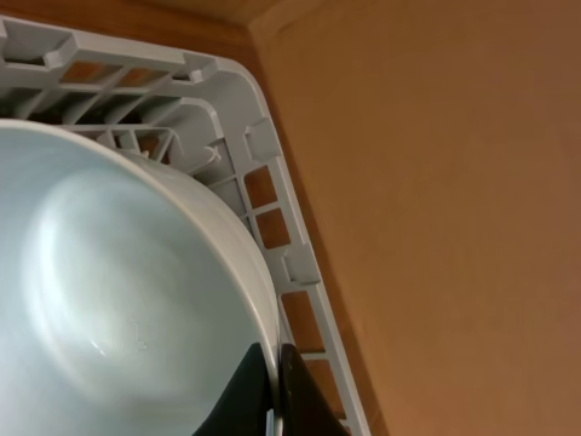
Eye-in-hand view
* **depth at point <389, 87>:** 40 centimeters
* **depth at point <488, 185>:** 37 centimeters
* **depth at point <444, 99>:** 37 centimeters
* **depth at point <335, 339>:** 28 centimeters
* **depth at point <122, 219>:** 13 centimeters
